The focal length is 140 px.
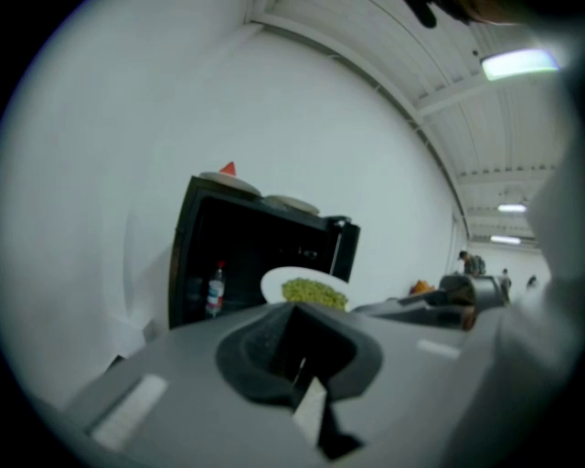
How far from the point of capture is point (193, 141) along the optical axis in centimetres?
48.0

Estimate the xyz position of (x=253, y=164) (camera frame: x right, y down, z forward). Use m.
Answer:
(-0.188, -0.329, 0.593)

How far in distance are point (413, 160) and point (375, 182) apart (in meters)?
0.918

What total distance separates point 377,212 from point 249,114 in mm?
1017

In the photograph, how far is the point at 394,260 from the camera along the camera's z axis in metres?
1.017

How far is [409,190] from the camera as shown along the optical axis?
108.9 cm

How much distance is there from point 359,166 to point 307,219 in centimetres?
78.0

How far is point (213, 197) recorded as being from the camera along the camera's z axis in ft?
0.804

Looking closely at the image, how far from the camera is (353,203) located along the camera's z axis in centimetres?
81.5

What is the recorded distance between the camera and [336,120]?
2.514 feet

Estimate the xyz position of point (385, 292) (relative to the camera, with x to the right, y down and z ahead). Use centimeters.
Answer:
(77.9, 49.6, 99.9)

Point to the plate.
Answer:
[273,286]

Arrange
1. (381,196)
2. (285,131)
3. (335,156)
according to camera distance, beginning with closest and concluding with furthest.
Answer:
(285,131), (335,156), (381,196)

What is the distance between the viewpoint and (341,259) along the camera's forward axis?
0.322 m

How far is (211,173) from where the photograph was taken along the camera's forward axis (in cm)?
22.6

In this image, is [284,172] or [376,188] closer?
[284,172]

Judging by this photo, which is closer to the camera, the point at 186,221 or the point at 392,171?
the point at 186,221

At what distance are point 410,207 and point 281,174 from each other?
1.294 metres
